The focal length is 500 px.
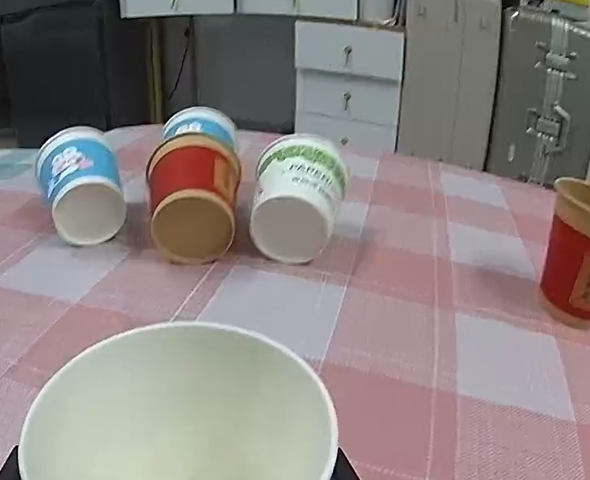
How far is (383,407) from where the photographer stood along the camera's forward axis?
0.237 m

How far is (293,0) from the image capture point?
1.577 m

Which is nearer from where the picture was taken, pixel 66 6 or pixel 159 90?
pixel 66 6

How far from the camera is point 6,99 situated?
209.5 cm

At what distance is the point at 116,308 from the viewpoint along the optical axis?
11.37 inches

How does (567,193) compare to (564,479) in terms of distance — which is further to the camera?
(567,193)

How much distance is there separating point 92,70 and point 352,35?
1.011 metres

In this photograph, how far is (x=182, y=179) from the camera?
338 millimetres

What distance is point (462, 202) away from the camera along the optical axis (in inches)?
20.02

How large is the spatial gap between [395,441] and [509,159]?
1584 mm

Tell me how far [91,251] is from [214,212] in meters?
0.103

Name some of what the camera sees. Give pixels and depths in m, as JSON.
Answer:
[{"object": "pink checked tablecloth", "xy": [483, 392], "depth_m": 0.253}]

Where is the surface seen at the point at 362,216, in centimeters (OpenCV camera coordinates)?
(6.0, -2.1, 44.2)

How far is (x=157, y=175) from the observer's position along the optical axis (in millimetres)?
358

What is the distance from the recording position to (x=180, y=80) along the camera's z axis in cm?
223.2

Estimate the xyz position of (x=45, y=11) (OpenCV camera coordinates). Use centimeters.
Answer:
(-93.9, -98.9, 172.7)

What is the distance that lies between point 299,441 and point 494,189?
0.512 m

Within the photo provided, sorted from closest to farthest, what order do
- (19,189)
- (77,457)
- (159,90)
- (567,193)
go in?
(77,457) → (567,193) → (19,189) → (159,90)
